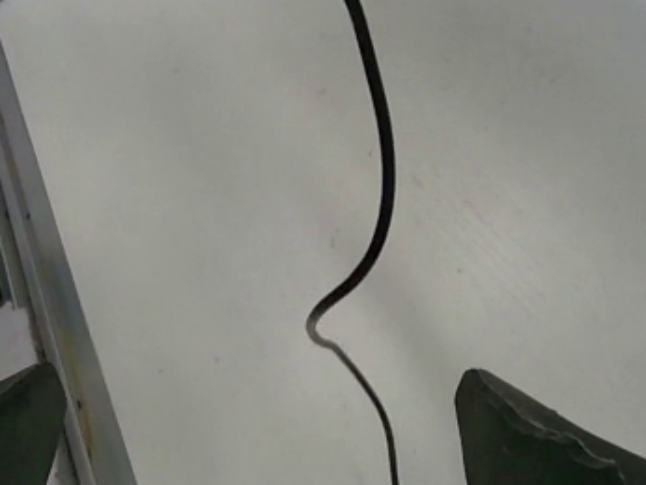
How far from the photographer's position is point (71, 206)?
526mm

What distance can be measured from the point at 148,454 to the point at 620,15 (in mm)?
328

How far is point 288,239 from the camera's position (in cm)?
40.6

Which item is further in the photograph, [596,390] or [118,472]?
[118,472]

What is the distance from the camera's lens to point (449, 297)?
34.1 centimetres

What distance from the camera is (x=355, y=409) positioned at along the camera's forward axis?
0.333 metres

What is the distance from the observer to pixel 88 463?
15.66 inches

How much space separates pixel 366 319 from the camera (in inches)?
13.98

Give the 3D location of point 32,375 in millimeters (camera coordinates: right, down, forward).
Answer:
(-54, 25, 132)

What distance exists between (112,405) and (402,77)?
0.822 feet

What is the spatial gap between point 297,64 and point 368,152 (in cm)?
10.4

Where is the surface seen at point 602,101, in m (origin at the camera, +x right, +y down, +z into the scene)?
(0.131, -0.066, 0.356)

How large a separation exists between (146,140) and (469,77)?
0.235m

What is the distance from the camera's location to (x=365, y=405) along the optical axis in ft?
1.088

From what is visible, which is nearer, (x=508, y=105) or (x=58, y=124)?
(x=508, y=105)

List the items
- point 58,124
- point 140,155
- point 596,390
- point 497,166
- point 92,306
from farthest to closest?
point 58,124
point 140,155
point 92,306
point 497,166
point 596,390

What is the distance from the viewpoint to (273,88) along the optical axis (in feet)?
1.573
